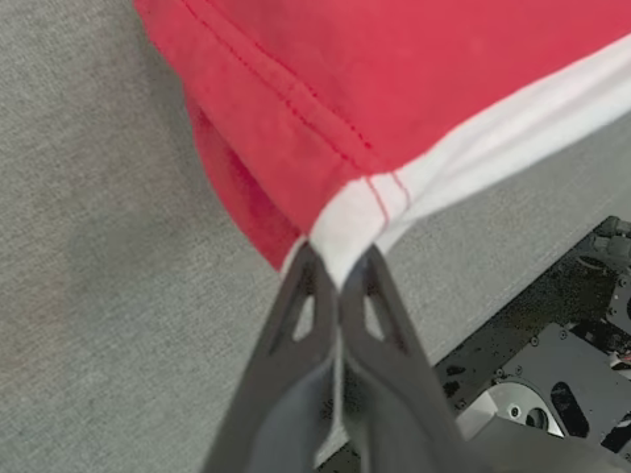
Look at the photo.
depth of pixel x=83, y=191
In centimetres, please.
21.8 centimeters
What distance separates pixel x=289, y=42 from pixel x=341, y=223 (centimetres)?
5.7 centimeters
Camera-to-pixel x=231, y=357 range (centimetres)?
24.7 centimeters
Is the camera closer to pixel x=7, y=108 than to pixel x=289, y=42?
no
From where this photo was taken, how far away is pixel x=59, y=9 (centimetres)?
21.3 centimeters
I'd like the distance from the camera to pixel x=44, y=380. In centimetres, please.
21.6 centimeters
Is the camera more than 20 centimeters away from pixel x=341, y=223?
no
